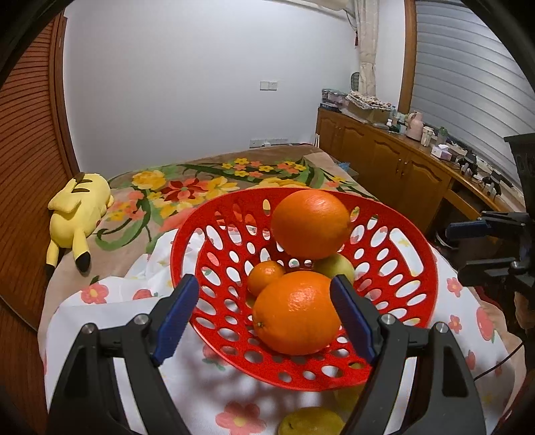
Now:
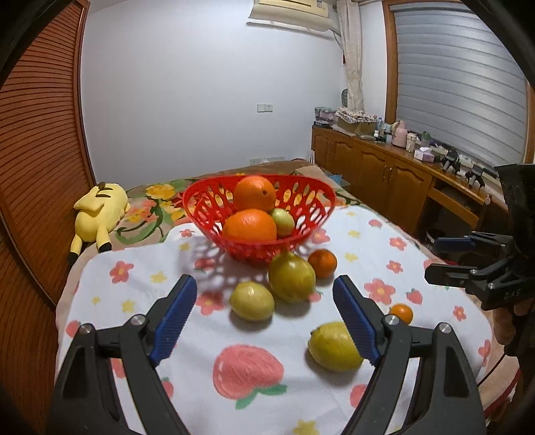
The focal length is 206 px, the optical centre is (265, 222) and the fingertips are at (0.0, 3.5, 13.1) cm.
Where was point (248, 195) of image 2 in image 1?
[299, 228]
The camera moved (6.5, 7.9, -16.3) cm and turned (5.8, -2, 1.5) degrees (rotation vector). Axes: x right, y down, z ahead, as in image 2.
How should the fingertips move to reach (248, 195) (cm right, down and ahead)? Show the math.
In image 1: (299, 228)
Lens distortion: small
Corrected for the turn = (299, 228) rotated by (-5.8, 2, -1.5) degrees = (307, 248)
Disparity in x = 307 - 248 = 59 px
Pixels from centre = 307 - 265 = 42 px
Depth = (focal length * move right - pixels from centre * move ahead) / disparity = (206 * 6.5 - 42 * (-16.3)) / 59 = (1339 - (-684.6)) / 59 = 2023.6 / 59 = 34.3 cm
Right of the camera = (x - centre x) * depth / focal length = (248 - 265) * 34.3 / 206 = -2.8 cm
Down from the camera = (y - centre y) * depth / focal length = (195 - 222) * 34.3 / 206 = -4.5 cm
From the fingertips = (right, down, depth) - fingertips = (-2.8, -4.5, 34.3) - (0.0, 3.5, 13.1) = (-2.8, -8.0, 21.2) cm
If I closed now, would that point be between the fingertips? no
